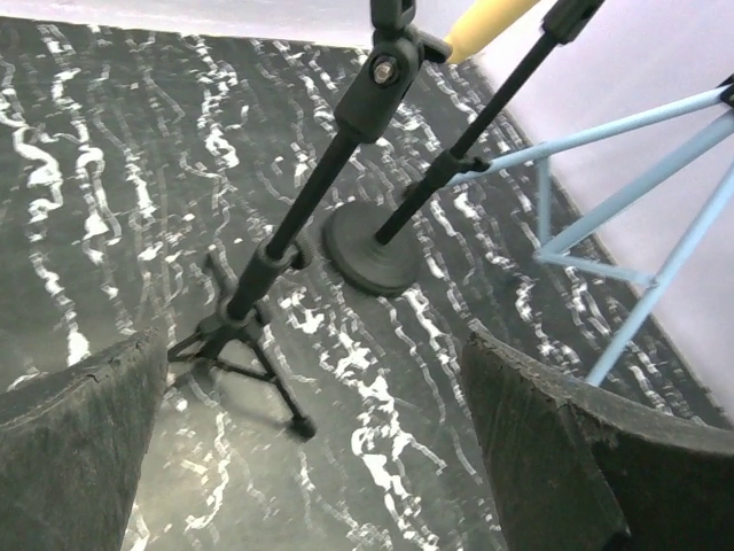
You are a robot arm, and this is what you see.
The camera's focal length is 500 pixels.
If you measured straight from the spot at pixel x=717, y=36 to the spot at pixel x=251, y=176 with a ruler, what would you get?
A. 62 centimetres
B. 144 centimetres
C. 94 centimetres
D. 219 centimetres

A

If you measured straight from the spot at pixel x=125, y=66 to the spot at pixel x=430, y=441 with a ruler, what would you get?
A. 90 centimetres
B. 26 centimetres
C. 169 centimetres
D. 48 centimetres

D

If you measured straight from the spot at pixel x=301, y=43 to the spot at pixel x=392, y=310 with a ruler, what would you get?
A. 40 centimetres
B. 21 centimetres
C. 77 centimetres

A

